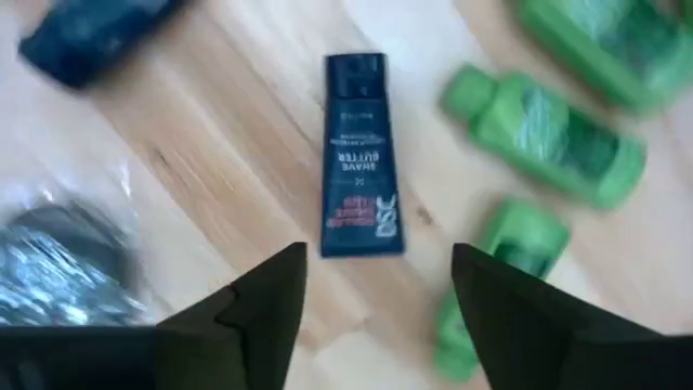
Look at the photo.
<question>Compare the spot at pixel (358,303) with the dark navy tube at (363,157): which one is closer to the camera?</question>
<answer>the dark navy tube at (363,157)</answer>
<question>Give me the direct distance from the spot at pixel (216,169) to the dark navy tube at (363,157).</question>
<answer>8.1 cm</answer>
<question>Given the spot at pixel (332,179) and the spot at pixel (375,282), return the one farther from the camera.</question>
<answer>the spot at pixel (375,282)</answer>
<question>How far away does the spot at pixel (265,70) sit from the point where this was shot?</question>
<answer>17.9 cm</answer>
